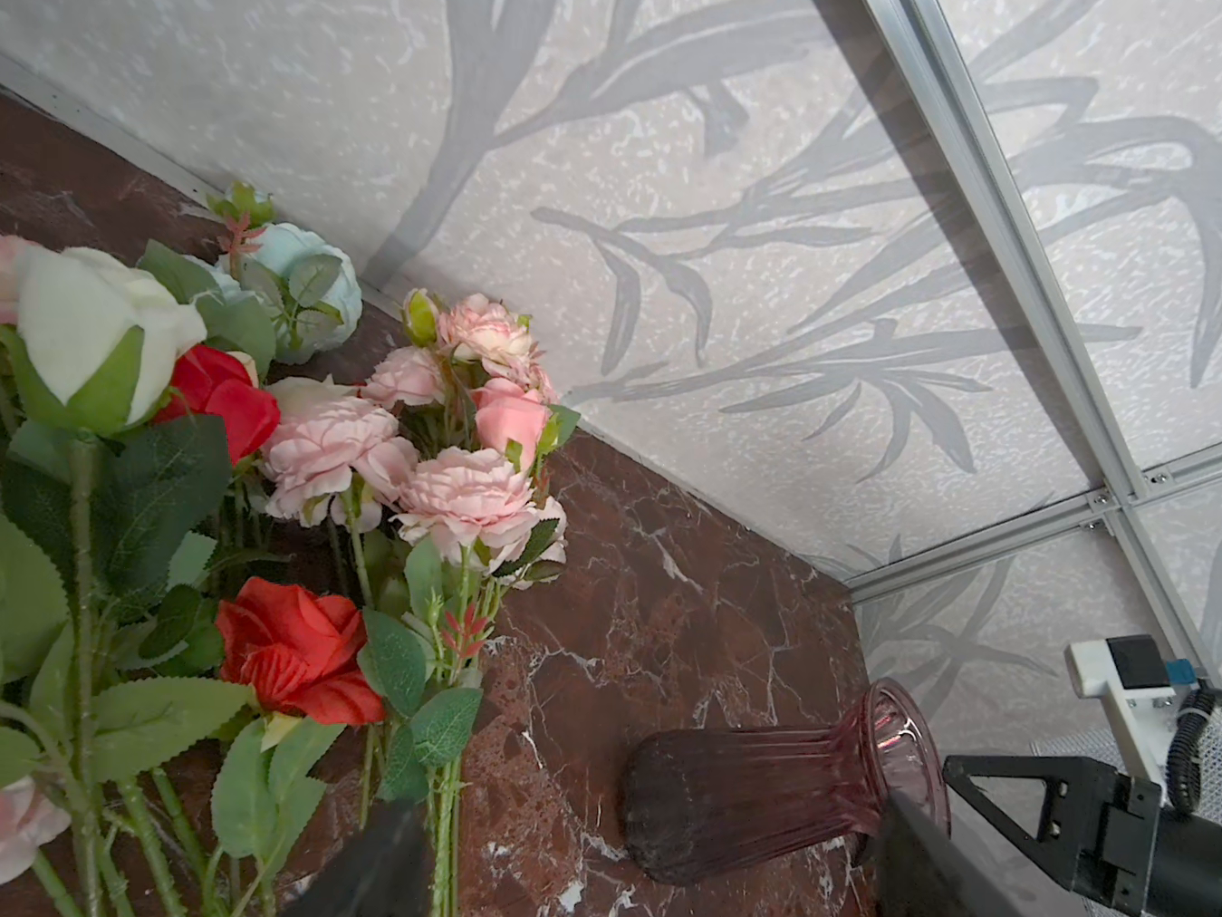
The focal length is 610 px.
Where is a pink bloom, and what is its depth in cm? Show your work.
Pixel: (467, 494)
Edge pixels: (411, 476), (528, 533)
Size in pixels = √((528 - 411)² + (533 - 476)²) = 130 px
Actual size ≈ 6.4 cm
Depth = focal length · actual size / size in pixels = 610 · 6.4 / 130 = 30.0 cm
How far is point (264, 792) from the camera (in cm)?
26.5
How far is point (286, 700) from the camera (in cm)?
26.8
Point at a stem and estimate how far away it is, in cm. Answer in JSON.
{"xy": [148, 841], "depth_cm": 24.6}
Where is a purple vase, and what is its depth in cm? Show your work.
Pixel: (703, 773)
Edge pixels: (623, 821), (933, 745)
Size in pixels = √((933 - 623)² + (821 - 745)²) = 319 px
Actual size ≈ 23.0 cm
Depth = focal length · actual size / size in pixels = 610 · 23.0 / 319 = 44.0 cm
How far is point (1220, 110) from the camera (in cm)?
42.4
